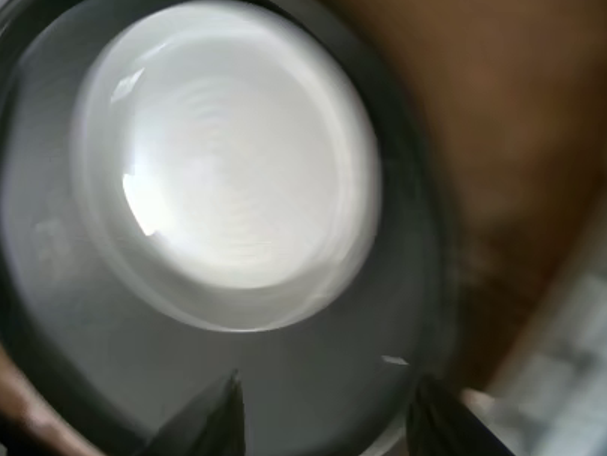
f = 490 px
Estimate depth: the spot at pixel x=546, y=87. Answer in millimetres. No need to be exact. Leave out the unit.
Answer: 223
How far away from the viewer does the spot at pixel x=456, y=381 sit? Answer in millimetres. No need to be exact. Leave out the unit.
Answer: 281
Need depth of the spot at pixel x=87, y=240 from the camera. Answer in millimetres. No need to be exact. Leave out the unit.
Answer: 355
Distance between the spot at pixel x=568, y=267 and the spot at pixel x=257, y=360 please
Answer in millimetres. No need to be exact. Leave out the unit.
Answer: 199
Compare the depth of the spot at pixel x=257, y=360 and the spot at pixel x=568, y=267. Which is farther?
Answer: spot at pixel x=257, y=360
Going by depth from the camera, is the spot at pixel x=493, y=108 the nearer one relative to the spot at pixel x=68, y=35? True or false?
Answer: true
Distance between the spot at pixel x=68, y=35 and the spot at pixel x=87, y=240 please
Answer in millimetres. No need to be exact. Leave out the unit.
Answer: 139
